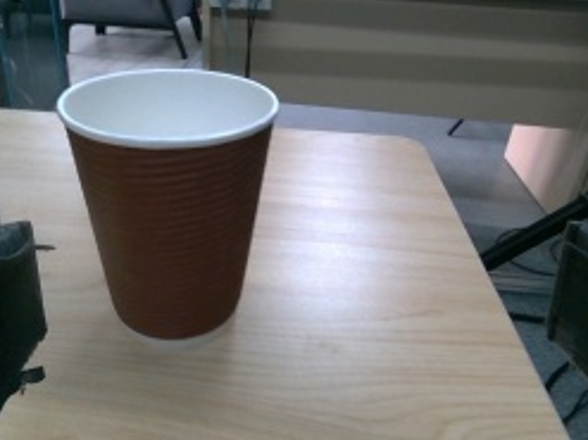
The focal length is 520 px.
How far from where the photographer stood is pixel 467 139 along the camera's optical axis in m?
2.336

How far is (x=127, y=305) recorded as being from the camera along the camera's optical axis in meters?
0.225

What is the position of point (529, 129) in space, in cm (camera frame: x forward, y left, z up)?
(198.6, -86.8, 33.7)

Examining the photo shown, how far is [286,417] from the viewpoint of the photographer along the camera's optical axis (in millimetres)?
210

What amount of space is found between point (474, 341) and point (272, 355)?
100 millimetres

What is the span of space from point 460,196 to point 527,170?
0.322 m

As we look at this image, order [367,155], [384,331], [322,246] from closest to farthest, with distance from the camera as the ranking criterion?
1. [384,331]
2. [322,246]
3. [367,155]

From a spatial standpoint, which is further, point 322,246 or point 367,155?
point 367,155

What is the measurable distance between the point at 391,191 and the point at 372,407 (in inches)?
7.91

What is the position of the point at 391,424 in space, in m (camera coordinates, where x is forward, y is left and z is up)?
(0.213, -0.039, -0.082)

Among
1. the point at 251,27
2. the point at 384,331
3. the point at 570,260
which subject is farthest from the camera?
the point at 251,27

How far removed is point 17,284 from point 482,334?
0.236 metres

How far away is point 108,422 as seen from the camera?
0.199 meters

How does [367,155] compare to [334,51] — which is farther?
[334,51]

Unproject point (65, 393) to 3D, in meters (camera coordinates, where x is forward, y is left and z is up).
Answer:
(0.208, 0.095, -0.072)

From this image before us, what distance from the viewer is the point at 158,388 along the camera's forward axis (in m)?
0.216

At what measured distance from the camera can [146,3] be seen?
298.9 centimetres

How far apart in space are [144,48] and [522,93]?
256.6cm

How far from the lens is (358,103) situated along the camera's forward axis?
1537mm

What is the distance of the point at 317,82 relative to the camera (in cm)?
150.2

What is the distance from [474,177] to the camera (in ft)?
6.565

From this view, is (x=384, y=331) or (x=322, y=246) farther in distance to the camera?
(x=322, y=246)

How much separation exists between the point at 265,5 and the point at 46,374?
1353mm
